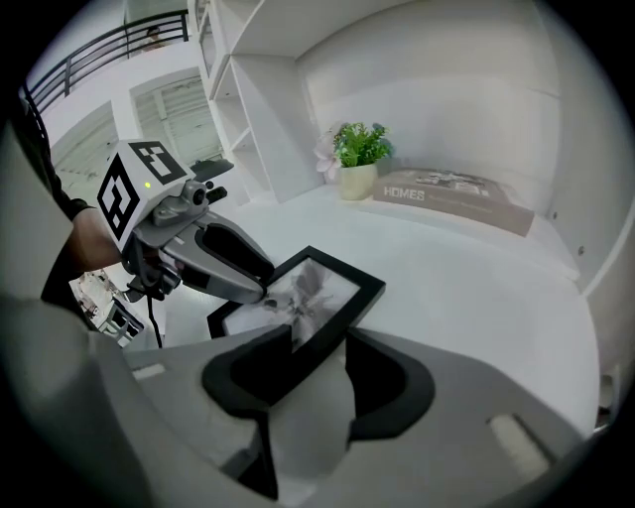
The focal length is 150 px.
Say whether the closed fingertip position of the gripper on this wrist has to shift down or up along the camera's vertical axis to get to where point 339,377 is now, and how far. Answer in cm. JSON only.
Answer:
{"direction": "down", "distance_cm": 4.0}

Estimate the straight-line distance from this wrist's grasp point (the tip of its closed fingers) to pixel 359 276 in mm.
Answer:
69

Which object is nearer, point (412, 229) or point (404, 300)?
point (404, 300)

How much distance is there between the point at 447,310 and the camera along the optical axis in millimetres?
106

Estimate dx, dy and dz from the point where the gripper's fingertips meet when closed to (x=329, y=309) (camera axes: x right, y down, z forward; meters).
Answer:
(0.018, -0.002, 0.026)

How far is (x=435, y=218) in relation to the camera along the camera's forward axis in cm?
19.8

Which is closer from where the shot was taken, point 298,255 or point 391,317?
point 391,317

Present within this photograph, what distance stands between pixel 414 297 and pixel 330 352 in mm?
94

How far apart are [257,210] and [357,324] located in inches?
19.52

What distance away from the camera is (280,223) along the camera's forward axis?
348mm

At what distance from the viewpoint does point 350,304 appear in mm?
131

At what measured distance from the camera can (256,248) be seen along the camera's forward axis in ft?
0.60

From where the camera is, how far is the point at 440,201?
0.19 metres

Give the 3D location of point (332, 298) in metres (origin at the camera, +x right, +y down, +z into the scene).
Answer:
(0.015, 0.042, 0.138)

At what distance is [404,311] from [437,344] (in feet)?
0.13

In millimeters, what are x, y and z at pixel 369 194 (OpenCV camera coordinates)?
(125, -141, 335)

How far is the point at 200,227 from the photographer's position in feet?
0.47

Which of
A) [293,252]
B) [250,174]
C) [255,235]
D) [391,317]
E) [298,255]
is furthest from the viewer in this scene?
[250,174]

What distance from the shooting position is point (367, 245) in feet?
0.68

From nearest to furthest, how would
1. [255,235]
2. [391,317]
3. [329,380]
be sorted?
[329,380] → [391,317] → [255,235]

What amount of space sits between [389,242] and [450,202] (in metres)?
0.13

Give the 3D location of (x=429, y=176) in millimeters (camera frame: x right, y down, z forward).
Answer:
(228, -159, 243)

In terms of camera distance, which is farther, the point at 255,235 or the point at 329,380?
the point at 255,235

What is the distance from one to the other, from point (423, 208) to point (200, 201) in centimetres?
32.4

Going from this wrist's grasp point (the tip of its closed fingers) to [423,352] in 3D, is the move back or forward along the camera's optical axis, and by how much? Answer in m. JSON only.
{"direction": "back", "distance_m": 0.048}

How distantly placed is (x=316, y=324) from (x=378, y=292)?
6.4 centimetres

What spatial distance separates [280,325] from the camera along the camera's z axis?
0.342 ft
